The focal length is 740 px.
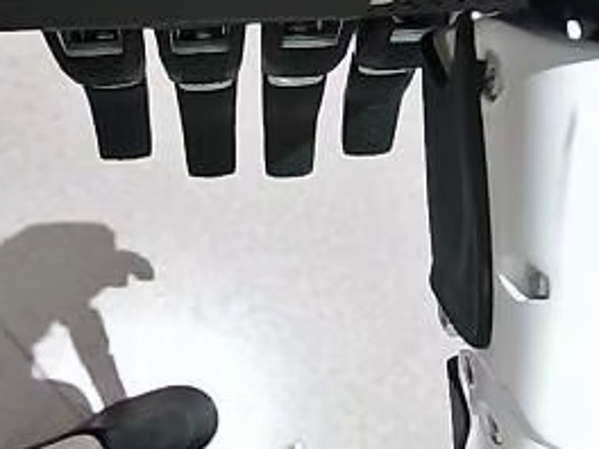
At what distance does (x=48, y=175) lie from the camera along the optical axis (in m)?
0.498

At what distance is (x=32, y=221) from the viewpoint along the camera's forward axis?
49.1cm

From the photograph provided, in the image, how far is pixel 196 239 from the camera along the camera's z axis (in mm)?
508

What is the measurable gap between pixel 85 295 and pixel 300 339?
0.155 m

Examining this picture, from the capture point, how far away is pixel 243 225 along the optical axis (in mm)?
515

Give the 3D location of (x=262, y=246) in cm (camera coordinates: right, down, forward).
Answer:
(-2.8, 1.6, 51.6)

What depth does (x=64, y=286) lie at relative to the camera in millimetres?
488

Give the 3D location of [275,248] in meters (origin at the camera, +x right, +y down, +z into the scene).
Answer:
(-0.019, 0.018, 0.517)

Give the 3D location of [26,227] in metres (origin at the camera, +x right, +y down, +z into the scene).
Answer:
(-0.192, 0.003, 0.489)

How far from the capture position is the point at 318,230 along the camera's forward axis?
20.64 inches

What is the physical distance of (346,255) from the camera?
526 mm

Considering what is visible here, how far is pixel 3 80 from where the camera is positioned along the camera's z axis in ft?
1.631

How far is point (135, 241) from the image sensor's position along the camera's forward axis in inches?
19.71
